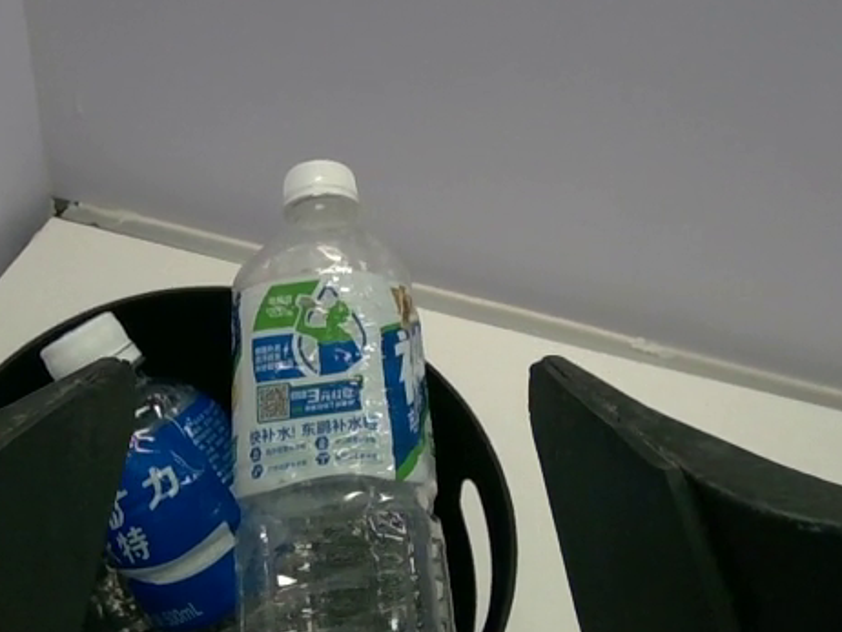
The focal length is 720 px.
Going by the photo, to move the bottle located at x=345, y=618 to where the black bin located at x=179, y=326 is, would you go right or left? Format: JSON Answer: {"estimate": "left"}
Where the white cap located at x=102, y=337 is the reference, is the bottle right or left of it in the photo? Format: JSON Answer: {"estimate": "right"}
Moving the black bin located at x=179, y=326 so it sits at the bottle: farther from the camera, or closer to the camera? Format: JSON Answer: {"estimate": "closer"}
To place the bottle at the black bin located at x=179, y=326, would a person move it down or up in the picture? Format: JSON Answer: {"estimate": "up"}
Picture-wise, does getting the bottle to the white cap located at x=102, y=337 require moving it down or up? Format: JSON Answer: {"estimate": "up"}
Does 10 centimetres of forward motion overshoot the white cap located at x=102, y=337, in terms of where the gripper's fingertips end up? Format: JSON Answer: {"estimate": true}
